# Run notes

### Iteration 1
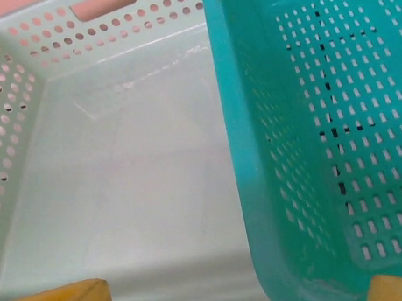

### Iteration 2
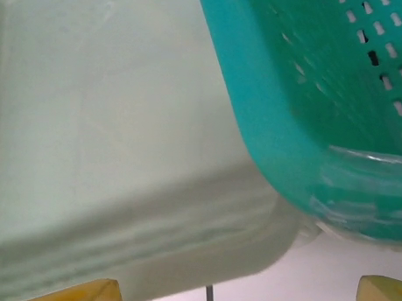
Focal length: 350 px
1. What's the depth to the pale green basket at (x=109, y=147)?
24.1cm
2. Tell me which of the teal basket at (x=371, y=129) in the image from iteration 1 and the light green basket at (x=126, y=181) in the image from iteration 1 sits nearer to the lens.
The teal basket
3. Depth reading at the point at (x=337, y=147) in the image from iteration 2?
6.4cm
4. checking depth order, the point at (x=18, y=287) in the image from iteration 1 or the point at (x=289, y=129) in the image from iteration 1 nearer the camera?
The point at (x=289, y=129) in the image from iteration 1
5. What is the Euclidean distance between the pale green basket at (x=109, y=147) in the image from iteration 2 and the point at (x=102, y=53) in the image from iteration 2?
8.2cm
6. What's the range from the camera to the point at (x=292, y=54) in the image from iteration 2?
9.2cm
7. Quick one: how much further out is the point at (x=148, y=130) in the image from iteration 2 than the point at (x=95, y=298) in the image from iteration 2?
14.9cm
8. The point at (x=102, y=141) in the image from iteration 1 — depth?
34.1cm
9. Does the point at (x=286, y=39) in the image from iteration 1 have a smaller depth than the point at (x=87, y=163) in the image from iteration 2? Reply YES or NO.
NO
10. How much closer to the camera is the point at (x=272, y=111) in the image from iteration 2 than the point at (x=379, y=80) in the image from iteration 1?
19.0cm
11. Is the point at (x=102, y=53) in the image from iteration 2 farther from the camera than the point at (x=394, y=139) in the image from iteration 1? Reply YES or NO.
YES
